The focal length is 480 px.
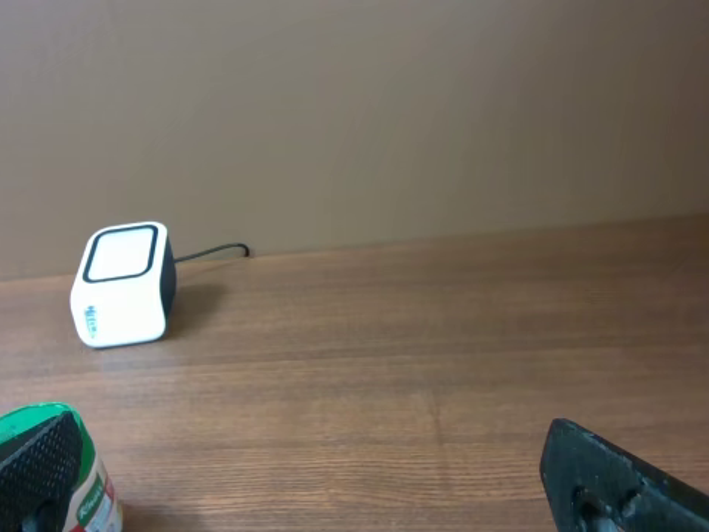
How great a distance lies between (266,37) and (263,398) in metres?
0.388

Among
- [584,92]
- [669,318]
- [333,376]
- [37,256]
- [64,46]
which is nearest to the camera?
[333,376]

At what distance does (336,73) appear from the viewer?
547mm

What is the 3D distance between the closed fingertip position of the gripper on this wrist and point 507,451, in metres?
0.273

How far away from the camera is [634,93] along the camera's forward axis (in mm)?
582

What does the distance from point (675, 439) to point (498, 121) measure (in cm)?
38.4

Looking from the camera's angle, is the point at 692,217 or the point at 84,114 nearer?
the point at 84,114

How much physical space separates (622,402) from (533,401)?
0.061 meters

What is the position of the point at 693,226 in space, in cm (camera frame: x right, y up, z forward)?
(41.7, 4.9, 62.7)

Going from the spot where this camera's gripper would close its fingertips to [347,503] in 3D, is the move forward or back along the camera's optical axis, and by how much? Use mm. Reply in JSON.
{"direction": "forward", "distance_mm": 202}

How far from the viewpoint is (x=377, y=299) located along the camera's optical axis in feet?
1.701

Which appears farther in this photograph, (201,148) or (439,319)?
(201,148)

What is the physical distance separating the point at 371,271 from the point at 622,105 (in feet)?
1.156

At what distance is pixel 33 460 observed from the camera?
0.245 ft

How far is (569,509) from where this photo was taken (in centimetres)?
8.9

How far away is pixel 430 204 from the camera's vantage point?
0.628m

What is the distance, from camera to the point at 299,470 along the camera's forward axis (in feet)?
1.050

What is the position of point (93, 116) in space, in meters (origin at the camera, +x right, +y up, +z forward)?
(-0.314, 0.181, 0.548)

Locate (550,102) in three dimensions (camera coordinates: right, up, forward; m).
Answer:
(0.228, 0.191, 0.580)

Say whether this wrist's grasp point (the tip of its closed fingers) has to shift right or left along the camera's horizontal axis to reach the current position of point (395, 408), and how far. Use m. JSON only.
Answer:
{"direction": "right", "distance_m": 0.039}

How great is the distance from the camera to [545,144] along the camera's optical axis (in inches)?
23.68

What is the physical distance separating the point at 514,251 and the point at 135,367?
1.467ft

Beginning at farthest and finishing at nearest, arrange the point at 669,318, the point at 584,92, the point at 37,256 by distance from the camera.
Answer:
the point at 37,256 → the point at 584,92 → the point at 669,318

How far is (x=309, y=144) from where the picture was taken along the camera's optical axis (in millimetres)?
582

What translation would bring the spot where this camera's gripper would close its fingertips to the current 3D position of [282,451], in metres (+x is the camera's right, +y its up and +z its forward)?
(-0.042, -0.096, 0.241)

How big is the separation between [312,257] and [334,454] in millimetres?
329

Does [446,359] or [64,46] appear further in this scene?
[64,46]
